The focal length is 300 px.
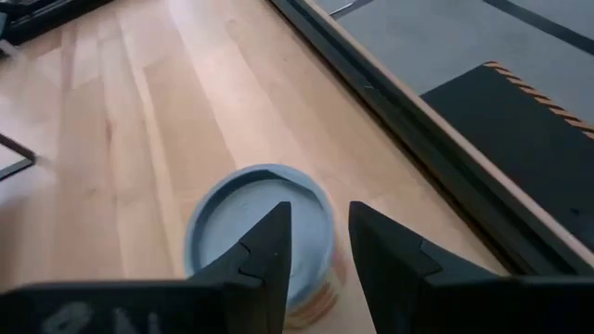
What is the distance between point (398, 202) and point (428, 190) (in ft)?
0.06

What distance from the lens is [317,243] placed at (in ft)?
0.37

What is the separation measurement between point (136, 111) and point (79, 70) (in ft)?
0.42

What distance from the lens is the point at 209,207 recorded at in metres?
0.14

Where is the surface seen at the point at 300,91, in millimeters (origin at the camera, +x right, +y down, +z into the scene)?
(4, -61, 241)

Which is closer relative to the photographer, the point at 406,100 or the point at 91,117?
the point at 406,100

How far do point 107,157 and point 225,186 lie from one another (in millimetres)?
170

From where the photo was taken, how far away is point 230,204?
0.456ft

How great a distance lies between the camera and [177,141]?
24.3cm

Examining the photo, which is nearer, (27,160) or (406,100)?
(406,100)

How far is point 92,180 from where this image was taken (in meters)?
0.24

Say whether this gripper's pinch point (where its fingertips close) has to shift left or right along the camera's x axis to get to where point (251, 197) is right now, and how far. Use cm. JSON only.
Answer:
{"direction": "left", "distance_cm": 3.0}

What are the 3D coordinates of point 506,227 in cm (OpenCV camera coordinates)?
(10.0, 2.9, 14.2)

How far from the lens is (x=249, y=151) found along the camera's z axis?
221 millimetres

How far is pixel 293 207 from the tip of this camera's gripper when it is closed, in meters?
0.02

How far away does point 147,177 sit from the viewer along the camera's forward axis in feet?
0.76

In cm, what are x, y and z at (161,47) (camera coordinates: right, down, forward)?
(-14.2, -12.8, 32.1)

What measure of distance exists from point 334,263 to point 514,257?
85 millimetres

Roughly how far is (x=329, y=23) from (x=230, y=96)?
0.342ft

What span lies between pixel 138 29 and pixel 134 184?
0.734 feet

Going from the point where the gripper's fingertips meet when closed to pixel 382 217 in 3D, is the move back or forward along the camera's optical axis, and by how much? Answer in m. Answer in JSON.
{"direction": "back", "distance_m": 0.018}

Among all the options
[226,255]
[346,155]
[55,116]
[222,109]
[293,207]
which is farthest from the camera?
[55,116]

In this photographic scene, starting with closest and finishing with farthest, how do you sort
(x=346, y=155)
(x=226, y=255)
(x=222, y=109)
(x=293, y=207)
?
(x=226, y=255), (x=293, y=207), (x=346, y=155), (x=222, y=109)

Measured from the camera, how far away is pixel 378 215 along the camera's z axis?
93 mm

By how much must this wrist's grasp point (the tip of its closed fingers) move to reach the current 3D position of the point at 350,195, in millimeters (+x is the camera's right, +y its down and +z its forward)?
(23, -1, 76)

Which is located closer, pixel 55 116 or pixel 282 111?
pixel 282 111

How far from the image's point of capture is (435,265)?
0.206 feet
